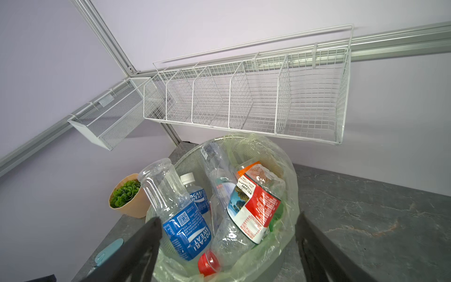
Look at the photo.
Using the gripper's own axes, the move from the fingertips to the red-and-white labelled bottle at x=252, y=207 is 1.5 inches to the right, 4.0 inches down and 3.8 inches forward.
